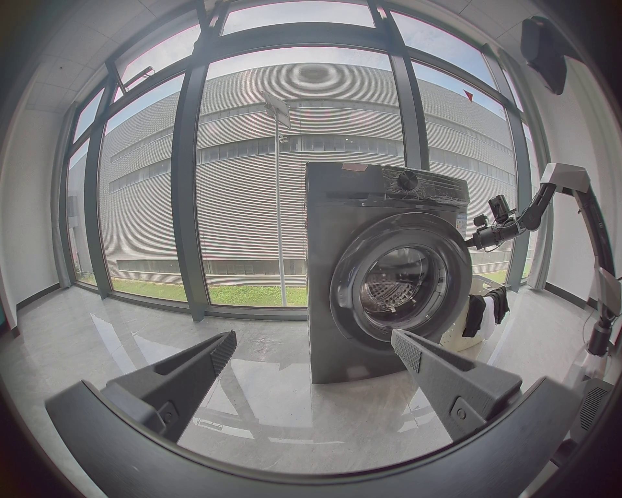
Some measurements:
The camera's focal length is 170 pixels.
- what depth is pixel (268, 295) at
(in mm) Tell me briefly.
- Pixel (268, 295) sits 1131 millimetres from the camera.
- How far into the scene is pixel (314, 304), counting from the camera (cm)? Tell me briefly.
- Pixel (314, 304) lies at roughly 50.0 centimetres from the camera.
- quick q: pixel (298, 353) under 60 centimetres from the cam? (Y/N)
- N
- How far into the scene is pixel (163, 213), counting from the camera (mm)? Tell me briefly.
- Pixel (163, 213) appears at a camera distance of 997 millimetres.
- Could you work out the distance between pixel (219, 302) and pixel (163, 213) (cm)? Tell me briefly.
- As the crow flies, pixel (219, 302) to pixel (163, 213) is 80.4 centimetres.
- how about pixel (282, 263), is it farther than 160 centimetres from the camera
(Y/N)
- N
